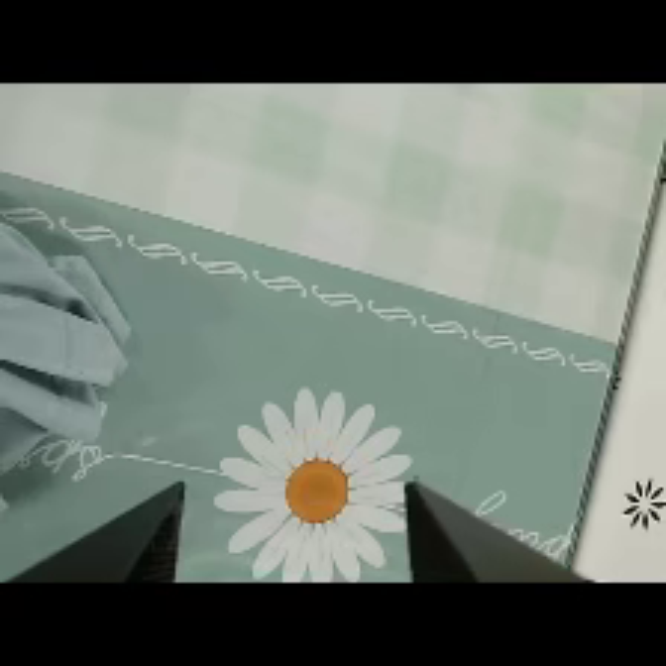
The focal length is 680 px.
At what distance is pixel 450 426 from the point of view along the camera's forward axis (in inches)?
16.79

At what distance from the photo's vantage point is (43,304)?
0.36 meters

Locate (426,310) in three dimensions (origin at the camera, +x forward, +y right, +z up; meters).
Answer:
(0.419, 0.085, 0.037)

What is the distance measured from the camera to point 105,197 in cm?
36.9

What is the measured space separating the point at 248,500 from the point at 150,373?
0.09m

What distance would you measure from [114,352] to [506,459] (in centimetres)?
25.3

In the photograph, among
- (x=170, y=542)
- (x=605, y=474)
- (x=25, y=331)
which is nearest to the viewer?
(x=170, y=542)

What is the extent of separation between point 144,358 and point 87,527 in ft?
0.32

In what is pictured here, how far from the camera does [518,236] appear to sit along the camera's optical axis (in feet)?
1.42

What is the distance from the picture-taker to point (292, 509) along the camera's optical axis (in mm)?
404

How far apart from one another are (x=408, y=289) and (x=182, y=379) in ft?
0.48

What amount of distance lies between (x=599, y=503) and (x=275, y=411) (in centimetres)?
23.2

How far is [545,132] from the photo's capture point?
434 mm

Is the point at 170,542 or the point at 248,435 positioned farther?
the point at 248,435

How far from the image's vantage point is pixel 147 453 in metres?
0.38

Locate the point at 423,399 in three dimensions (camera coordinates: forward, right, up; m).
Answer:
(0.421, 0.083, -0.018)

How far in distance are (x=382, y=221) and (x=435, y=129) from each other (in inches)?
2.61

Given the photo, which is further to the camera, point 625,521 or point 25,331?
point 625,521

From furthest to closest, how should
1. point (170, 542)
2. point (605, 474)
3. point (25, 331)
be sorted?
point (605, 474)
point (25, 331)
point (170, 542)

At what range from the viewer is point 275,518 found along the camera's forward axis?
40.1 centimetres

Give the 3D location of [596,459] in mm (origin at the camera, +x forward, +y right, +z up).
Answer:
(454, 204, -59)

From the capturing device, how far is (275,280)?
395 mm
